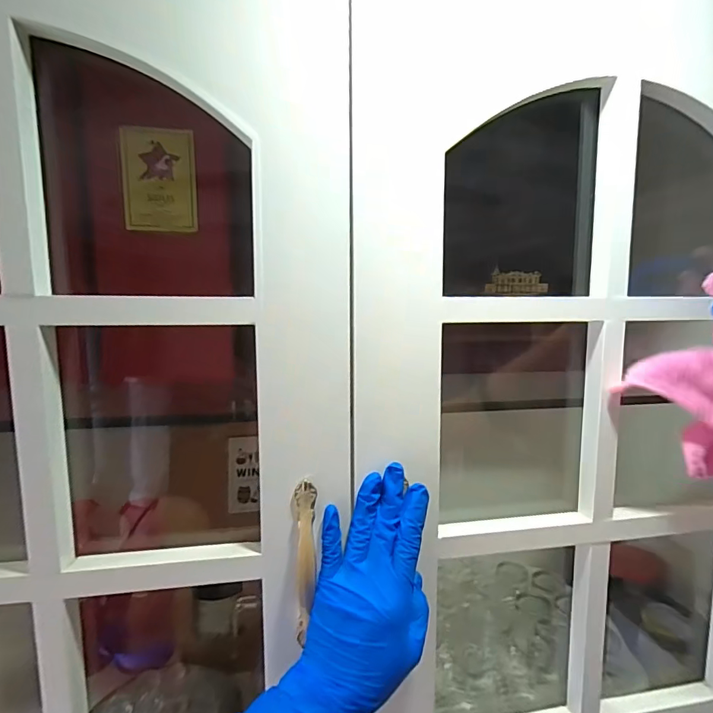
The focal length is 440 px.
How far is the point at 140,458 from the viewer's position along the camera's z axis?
492mm

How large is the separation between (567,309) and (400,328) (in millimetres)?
146

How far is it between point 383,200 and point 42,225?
0.796ft

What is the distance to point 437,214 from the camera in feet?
1.108

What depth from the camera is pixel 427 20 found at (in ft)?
1.245

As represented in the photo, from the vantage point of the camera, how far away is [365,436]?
358 millimetres

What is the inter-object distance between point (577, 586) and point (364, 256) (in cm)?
36.8

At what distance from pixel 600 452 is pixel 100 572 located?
42.2 cm

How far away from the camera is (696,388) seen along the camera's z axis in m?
0.353

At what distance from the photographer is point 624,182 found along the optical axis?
1.177ft

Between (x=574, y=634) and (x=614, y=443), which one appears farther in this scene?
(x=574, y=634)

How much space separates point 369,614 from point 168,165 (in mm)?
458

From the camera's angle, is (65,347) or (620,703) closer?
(65,347)

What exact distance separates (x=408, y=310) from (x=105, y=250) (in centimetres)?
34.1

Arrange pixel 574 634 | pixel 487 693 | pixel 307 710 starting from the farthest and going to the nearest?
pixel 487 693 > pixel 574 634 > pixel 307 710

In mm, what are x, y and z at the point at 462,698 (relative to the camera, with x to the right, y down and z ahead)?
(126, 401, 518)

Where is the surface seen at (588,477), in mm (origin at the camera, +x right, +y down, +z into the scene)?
(215, 111, 398)

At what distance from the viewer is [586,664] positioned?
40.8 centimetres

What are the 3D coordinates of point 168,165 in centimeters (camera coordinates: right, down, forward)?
(-19.3, -19.8, 46.8)

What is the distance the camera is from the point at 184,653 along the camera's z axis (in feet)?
1.899

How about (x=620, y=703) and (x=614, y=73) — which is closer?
(x=614, y=73)

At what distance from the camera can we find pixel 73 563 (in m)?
0.350

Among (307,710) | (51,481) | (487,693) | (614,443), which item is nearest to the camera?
(307,710)
